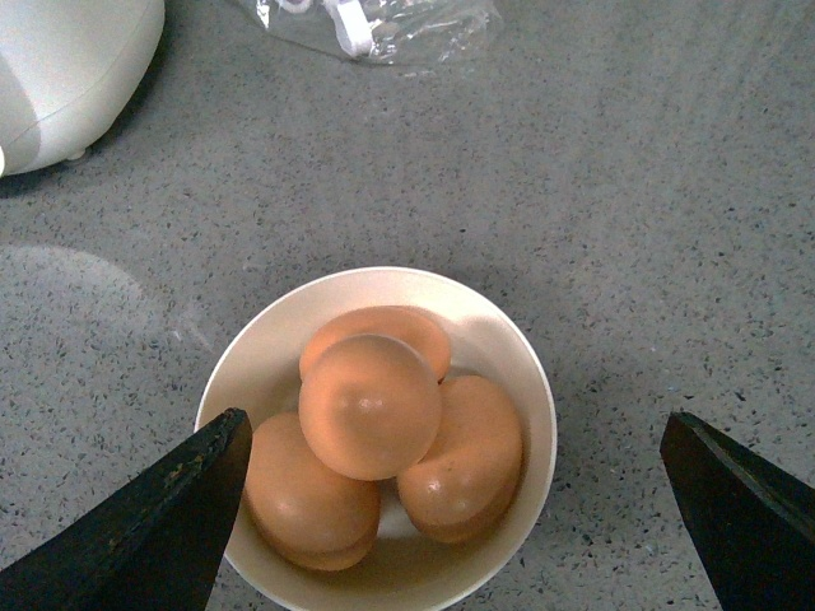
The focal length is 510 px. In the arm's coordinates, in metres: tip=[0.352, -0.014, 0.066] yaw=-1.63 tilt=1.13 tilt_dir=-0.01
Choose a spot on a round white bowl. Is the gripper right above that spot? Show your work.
Round white bowl: pixel (411, 573)
Going straight down, the gripper lands at: (452, 508)
Error right in the image ≈ -0.014 m
Error up in the image ≈ -0.016 m
Image right, in the arm's axes = (cos(yaw), sin(yaw)) = (cos(-1.63), sin(-1.63)) = (-0.059, -0.998)
Image up, in the arm's axes = (-sin(yaw), cos(yaw)) = (0.998, -0.059)
Move = error right × image right + error up × image up = -0.014 × (-0.059, -0.998) + (-0.016) × (0.998, -0.059) = (-0.015, 0.015) m
New position = tip + move = (0.352, -0.014) + (-0.015, 0.015) = (0.337, 0.001) m
Distance to move = √((-0.015)² + 0.015²) = 0.021 m
Lined up (within 0.02 m)? 0.021 ≥ 0.02, so no
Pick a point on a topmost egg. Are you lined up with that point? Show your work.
Topmost egg: pixel (403, 323)
Going straight down, the gripper lands at: (452, 508)
Error right in the image ≈ -0.016 m
Error up in the image ≈ 0.064 m
Image right, in the arm's axes = (cos(yaw), sin(yaw)) = (cos(-1.63), sin(-1.63)) = (-0.059, -0.998)
Image up, in the arm's axes = (-sin(yaw), cos(yaw)) = (0.998, -0.059)
Move = error right × image right + error up × image up = -0.016 × (-0.059, -0.998) + 0.064 × (0.998, -0.059) = (0.065, 0.012) m
New position = tip + move = (0.352, -0.014) + (0.065, 0.012) = (0.417, -0.002) m
Distance to move = √(0.065² + 0.012²) = 0.066 m
Lined up (within 0.02 m)? 0.066 ≥ 0.02, so no
